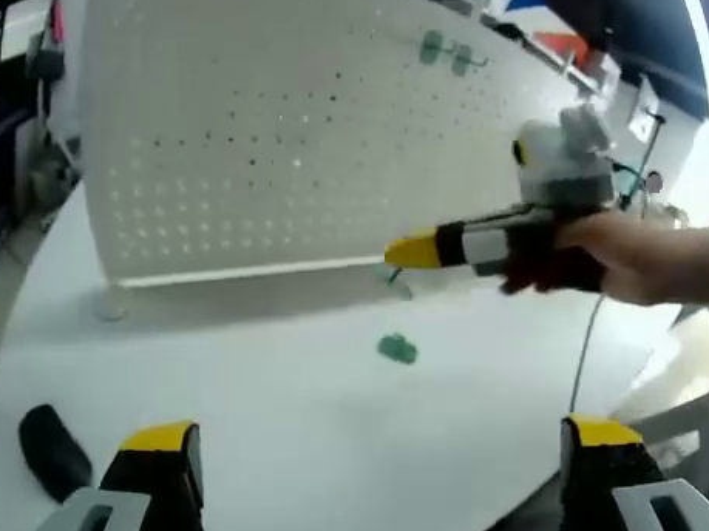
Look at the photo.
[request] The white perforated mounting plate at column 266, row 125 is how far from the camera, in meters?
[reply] Around 0.308 meters
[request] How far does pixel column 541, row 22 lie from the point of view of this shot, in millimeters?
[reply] Around 2689 millimeters
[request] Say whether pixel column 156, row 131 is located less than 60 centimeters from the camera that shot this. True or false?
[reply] True
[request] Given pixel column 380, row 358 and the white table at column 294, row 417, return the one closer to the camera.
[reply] The white table at column 294, row 417
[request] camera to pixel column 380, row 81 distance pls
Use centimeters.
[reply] Around 32.2 centimeters
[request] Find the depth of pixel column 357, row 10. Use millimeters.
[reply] Around 258 millimeters
